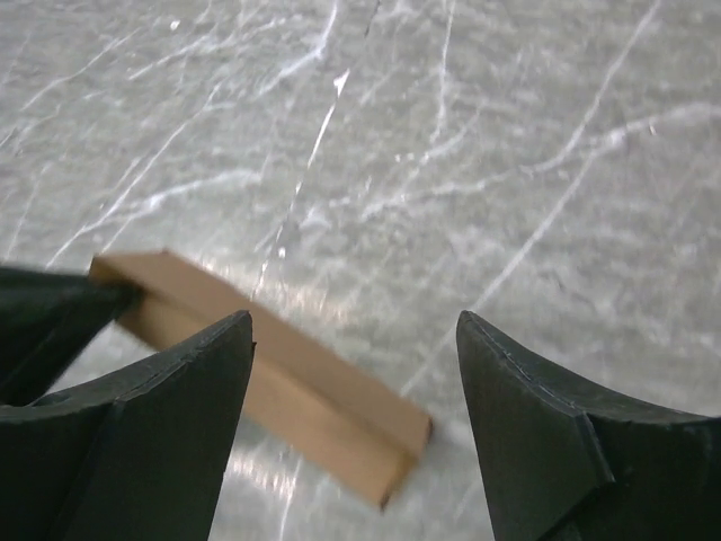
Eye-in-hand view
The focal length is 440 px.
How far does the camera sit from pixel column 81, row 462 (mm)? It's 62 millimetres away.
Distance of pixel column 385, row 180 from the lens (mm)? The depth is 360 millimetres.
please estimate depth for pixel column 589, row 410
(Unit: mm) 68 millimetres or so.
Estimate the distance that separates pixel column 81, row 462 and pixel column 406, row 34. (Unit: mm) I get 417 millimetres.
please estimate depth for pixel column 412, row 131
(Unit: mm) The camera is 370 millimetres from pixel column 412, row 131.
Could you estimate how far pixel column 406, row 34 is from the camera (mm)? About 396 millimetres.
